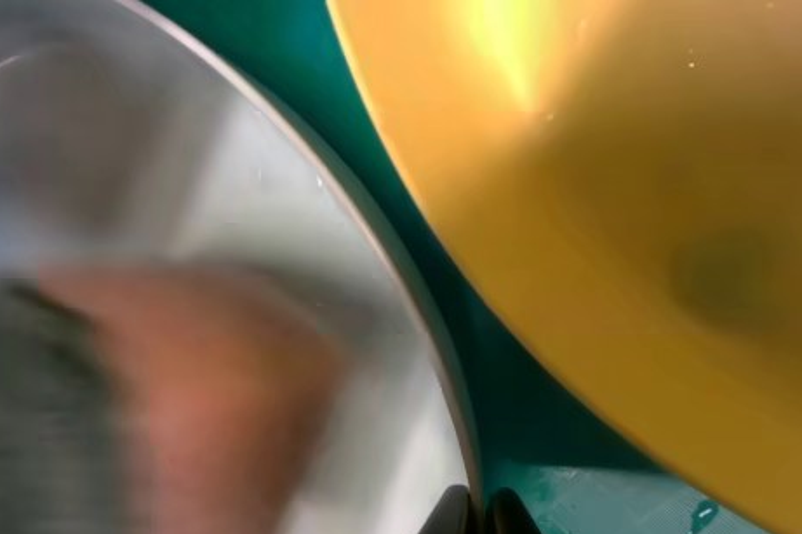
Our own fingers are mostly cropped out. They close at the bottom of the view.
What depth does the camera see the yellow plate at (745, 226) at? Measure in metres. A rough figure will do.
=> 0.08 m
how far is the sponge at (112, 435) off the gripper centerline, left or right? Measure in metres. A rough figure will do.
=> left 0.09 m
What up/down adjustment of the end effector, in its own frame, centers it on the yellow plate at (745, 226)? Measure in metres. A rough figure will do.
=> up 0.05 m
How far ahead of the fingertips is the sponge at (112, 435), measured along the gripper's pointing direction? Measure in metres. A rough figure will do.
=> 0.04 m
